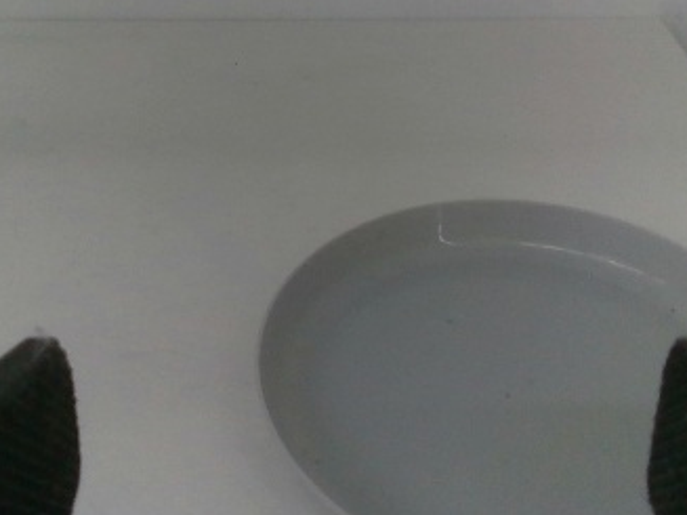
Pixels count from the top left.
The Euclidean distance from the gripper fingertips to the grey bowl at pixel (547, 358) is 25 centimeters.
